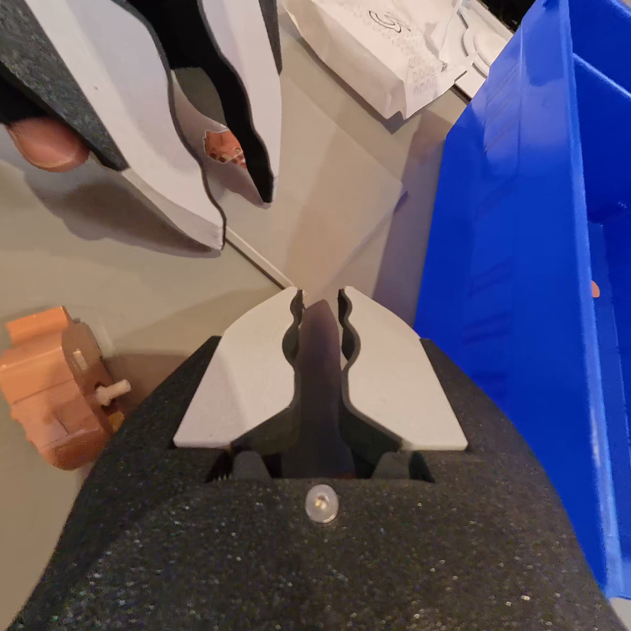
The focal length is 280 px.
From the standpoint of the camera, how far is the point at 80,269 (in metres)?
0.13

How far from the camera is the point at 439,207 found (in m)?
0.20

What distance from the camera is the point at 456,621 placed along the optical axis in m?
0.04

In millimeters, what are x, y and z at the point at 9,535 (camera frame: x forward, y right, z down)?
(104, -109, 78)

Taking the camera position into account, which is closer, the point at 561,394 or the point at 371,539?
the point at 371,539

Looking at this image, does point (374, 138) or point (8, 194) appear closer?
point (8, 194)

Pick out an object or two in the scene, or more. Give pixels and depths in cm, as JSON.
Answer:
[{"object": "white paper bag", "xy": [377, 42], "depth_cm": 19.6}, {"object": "blue bin", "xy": [529, 230], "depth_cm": 10.1}]

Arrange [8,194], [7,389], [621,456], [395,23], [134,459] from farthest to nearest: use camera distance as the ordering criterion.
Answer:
[395,23]
[621,456]
[8,194]
[7,389]
[134,459]

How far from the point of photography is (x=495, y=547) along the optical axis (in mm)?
45

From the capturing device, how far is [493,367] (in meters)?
0.10

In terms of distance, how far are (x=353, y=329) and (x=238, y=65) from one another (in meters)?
0.11

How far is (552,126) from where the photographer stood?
4.14 inches

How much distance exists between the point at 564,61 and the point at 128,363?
226mm

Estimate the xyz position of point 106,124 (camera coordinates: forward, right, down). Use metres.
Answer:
(0.083, -0.062, -0.057)

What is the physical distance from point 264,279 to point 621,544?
0.895ft

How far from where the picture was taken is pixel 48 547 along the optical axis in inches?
4.16

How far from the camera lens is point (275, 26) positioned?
4.37 inches

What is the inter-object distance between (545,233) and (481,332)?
0.131 feet
